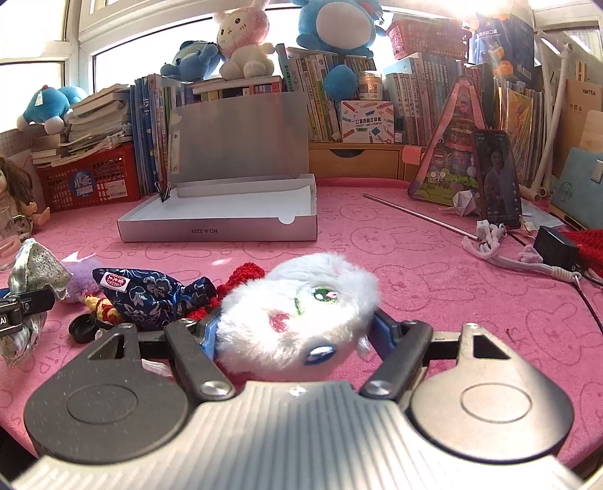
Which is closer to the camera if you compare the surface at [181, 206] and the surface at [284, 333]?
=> The surface at [284, 333]
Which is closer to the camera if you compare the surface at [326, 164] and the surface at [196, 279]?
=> The surface at [196, 279]
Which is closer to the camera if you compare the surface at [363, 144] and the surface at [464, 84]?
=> The surface at [464, 84]
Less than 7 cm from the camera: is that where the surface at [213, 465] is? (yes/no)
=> Yes
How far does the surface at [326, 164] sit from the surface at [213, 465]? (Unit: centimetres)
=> 59.4 cm
